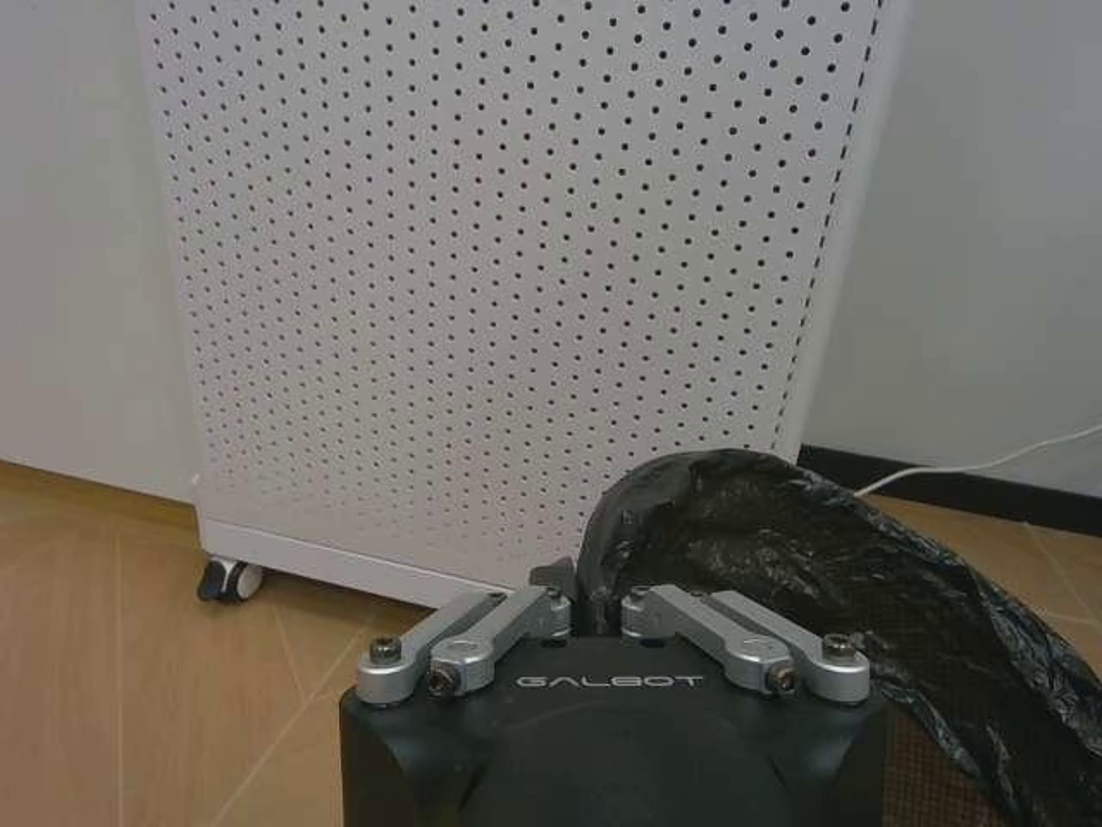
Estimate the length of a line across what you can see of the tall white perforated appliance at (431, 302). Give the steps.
Real size: about 51.7 cm
Endpoints: (181, 302), (832, 302)
Apparent size = 832 - 181 = 651 px
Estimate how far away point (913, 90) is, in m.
0.83
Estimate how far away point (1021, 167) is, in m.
0.83
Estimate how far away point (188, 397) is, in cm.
65.8
